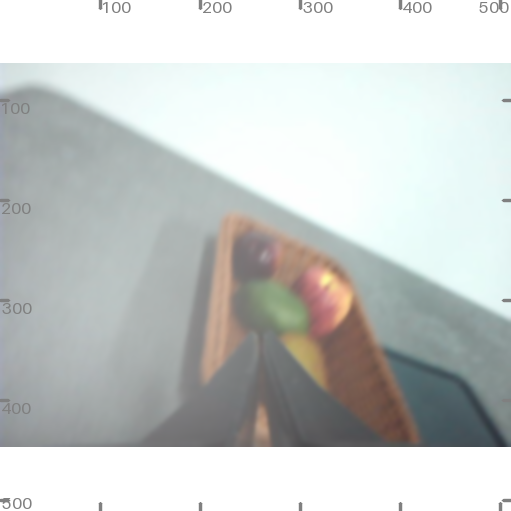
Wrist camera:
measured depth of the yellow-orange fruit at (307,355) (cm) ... 32.0
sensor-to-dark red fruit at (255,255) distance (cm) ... 42.1
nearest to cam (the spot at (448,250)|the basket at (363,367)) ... basket at (363,367)
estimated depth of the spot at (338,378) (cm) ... 38.7
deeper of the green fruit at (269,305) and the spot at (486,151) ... spot at (486,151)
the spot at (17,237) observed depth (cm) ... 33.5
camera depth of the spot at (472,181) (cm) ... 78.7
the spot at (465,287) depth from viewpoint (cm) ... 94.9
